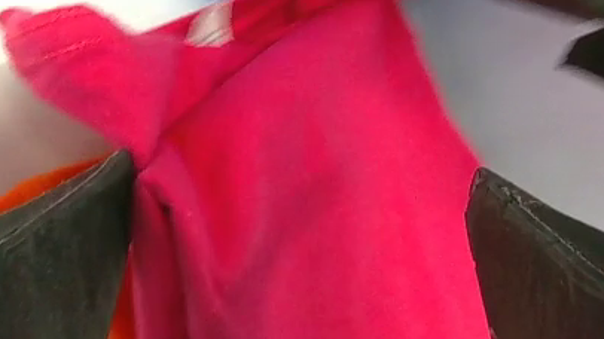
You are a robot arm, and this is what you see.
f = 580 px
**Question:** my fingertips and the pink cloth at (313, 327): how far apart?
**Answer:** 10.1 cm

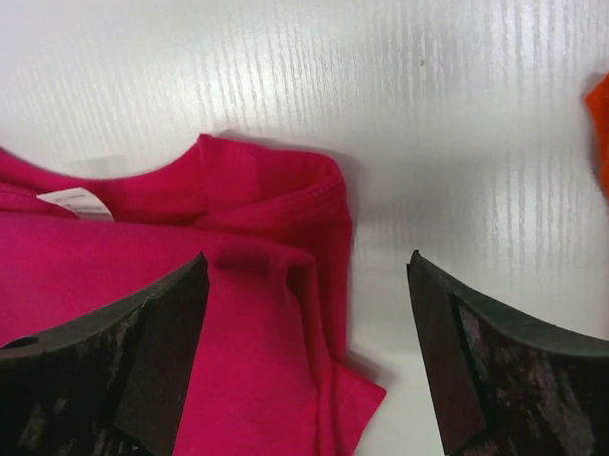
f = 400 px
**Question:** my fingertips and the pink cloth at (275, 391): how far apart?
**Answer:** 7.6 cm

